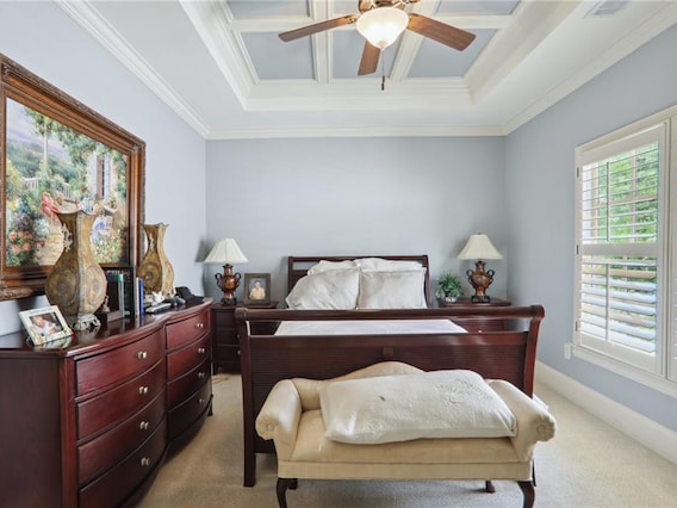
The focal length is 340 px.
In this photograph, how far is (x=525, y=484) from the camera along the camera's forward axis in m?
1.50

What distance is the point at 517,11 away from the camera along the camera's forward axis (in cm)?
244

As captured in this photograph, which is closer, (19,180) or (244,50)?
(19,180)

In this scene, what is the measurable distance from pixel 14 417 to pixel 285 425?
42.1 inches

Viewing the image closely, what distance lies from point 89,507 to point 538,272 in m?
3.95

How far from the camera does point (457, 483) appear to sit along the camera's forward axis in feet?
6.45

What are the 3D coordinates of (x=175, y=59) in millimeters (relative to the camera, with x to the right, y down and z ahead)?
(-1251, -1494, 2523)

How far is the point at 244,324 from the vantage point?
1803mm

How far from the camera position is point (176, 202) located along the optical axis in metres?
3.28

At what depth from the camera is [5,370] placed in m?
1.28

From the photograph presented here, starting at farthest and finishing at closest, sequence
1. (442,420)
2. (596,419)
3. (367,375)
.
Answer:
1. (596,419)
2. (367,375)
3. (442,420)

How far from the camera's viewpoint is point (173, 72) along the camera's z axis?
8.87 ft

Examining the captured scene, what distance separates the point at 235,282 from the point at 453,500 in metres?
2.85

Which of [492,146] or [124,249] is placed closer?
[124,249]

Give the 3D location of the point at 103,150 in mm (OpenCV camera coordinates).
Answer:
(-1574, -688, 2179)

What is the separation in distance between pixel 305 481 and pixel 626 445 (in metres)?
2.19

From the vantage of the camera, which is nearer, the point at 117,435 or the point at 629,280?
the point at 117,435

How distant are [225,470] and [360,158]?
342 centimetres

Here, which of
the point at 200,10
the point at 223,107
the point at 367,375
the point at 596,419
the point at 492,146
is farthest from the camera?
the point at 492,146

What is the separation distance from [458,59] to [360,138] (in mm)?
1379

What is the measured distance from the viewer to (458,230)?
4.19 meters

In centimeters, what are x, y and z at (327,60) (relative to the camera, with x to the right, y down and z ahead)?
(-11, -174, 300)

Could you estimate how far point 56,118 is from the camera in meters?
1.77
